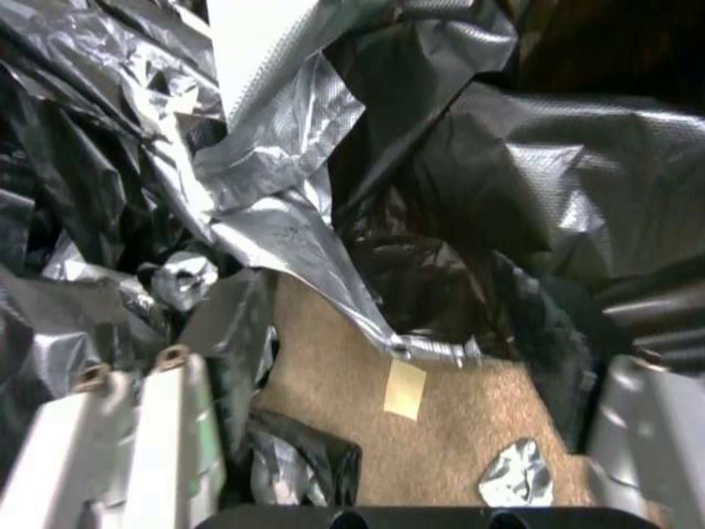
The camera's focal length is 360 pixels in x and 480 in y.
What's the range from the camera to the point at [498, 392]? Tell me briefly. Roughly 33.6 centimetres from the viewpoint.
What depth would a depth sensor at the camera report for the point at [342, 353]? Tell me briefly. Roughly 37.0 centimetres.
Estimate depth: the point at [432, 434]. Tell me briefly. About 33.1 centimetres from the camera.
Camera-to-point at [344, 418] range? Answer in a sentence. I'd say 34.8 centimetres.
How far away does the point at [271, 468] sit from the point where this was shot? Tell me briefly. Around 26.8 centimetres.
